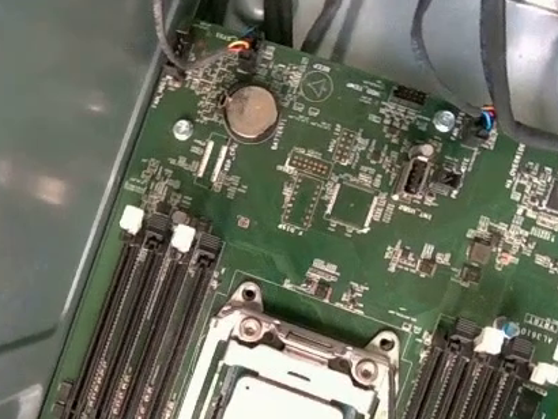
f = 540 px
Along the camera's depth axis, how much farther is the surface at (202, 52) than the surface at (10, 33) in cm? 10.5
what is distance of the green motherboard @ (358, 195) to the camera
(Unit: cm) 21.3
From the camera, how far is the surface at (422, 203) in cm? 21.3
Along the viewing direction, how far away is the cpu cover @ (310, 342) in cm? 20.1
